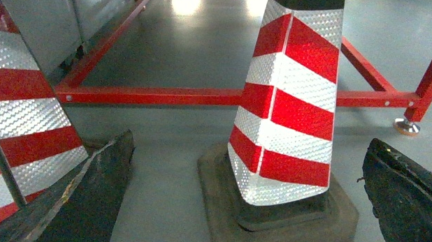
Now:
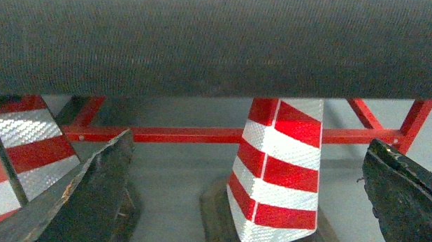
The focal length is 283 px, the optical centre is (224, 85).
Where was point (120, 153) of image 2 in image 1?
on the gripper
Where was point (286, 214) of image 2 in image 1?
[296, 165]
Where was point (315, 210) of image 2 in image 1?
[328, 163]
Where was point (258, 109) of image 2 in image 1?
[266, 39]
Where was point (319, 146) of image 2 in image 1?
[335, 83]
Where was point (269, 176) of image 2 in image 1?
[278, 116]
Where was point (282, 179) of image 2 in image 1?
[293, 121]
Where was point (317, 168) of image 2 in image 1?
[333, 109]
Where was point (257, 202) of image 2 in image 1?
[263, 149]
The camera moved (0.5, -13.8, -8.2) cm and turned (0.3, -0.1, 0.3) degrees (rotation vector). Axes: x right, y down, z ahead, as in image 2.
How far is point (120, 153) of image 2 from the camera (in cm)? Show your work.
Same point in image 1: it moves with the camera, so can't triangulate
Depth by eye ≈ 9.6 cm
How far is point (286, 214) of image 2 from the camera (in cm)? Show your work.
Same point in image 1: (296, 165)
Lens distortion: small
Corrected for the turn = (296, 165) rotated by (-0.3, 0.1, -0.3) degrees = (297, 166)
Parallax in y = 166 - 214 = -48 px
Pixels from centre = 166 - 85 = 81 px
Depth = (focal length × move down - pixels from centre × move ahead) / parallax = (283 × (-13.8) - 81 × (-8.2)) / (-48) = (-3905.4 - (-664.2)) / (-48) = -3241.2 / (-48) = 67.5 cm
